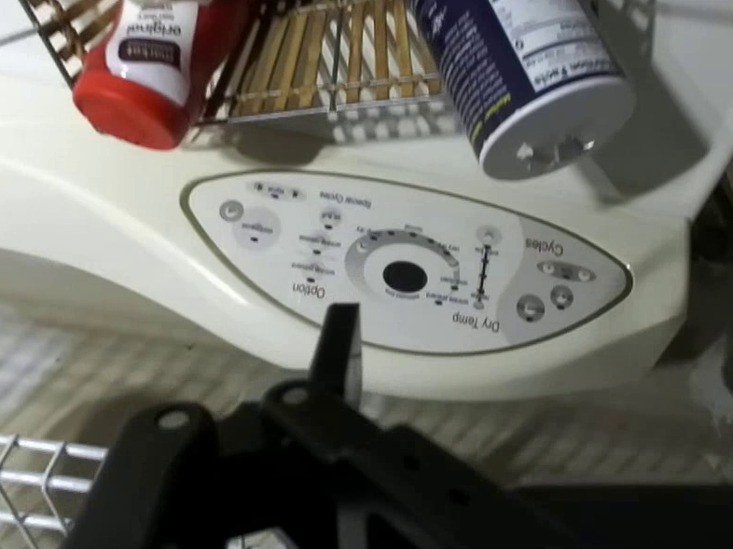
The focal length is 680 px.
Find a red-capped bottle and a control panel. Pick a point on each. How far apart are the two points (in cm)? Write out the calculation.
Red-capped bottle: pixel (157, 58), depth ≈ 39.0 cm
Control panel: pixel (406, 262), depth ≈ 53.6 cm
Difference in the image plane ≈ 18.4 cm
Depth difference = 53.6 - 39.0 = 14.6 cm
Total distance = √(difference in the image plane² + depth difference²) = √(18.4² + 14.6²) = 23.5 cm
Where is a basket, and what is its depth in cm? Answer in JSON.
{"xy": [339, 53], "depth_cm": 43.8}
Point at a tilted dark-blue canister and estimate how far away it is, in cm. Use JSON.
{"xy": [511, 29], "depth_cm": 32.5}
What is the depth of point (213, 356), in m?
0.810
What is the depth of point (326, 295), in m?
0.519
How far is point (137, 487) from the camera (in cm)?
9.2
